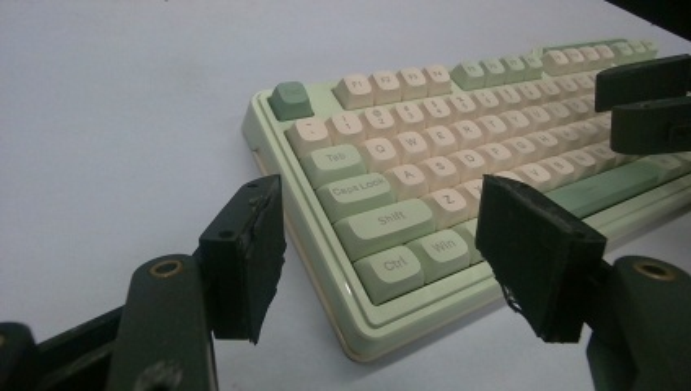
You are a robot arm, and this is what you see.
How much jaw opening does the Shift key @ column 391, row 224 require? Reply in plain English.

roughly 16 mm

Let me know the length of the Shift key @ column 391, row 224. Reply in plain English.

Roughly 40 mm.

Depth comparison between the Shift key @ column 391, row 224 and the green spacebar @ column 605, row 189: which is farther? Reply in plain English.

Probably the green spacebar.

So how far away from us is the keyboard in this picture? Reply in plain English.

Estimated at 173 mm.

